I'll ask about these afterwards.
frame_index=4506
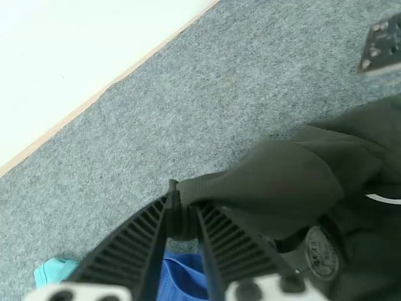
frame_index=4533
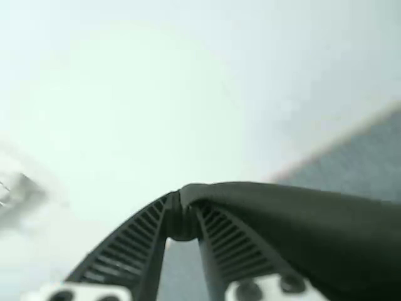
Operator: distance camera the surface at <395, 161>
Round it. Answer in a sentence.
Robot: The camera sees the surface at <395, 161> at a depth of 38 cm.
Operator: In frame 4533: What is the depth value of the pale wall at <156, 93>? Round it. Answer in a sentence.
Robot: The range from the camera to the pale wall at <156, 93> is 42 cm.
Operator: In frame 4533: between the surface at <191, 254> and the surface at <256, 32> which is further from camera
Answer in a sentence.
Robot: Checking the surface at <191, 254> against the surface at <256, 32>, the farther from the camera turns out to be the surface at <191, 254>.
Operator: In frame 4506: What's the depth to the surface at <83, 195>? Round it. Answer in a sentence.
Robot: Looking through the camera, the surface at <83, 195> is about 38 cm away.
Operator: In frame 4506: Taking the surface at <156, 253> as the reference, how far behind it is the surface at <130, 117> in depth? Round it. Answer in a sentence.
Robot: The distance from the camera to the surface at <130, 117> minus the distance to the surface at <156, 253> comes out to 29 cm.
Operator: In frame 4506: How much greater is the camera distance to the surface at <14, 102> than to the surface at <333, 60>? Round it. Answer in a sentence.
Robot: Seen from the camera, the surface at <14, 102> lies further off than the surface at <333, 60> by about 11 cm.
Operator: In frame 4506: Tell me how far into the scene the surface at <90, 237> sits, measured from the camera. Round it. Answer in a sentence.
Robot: The depth at the surface at <90, 237> is 35 cm.
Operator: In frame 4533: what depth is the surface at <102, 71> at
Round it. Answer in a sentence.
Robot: The surface at <102, 71> appears at a camera distance of 40 cm.
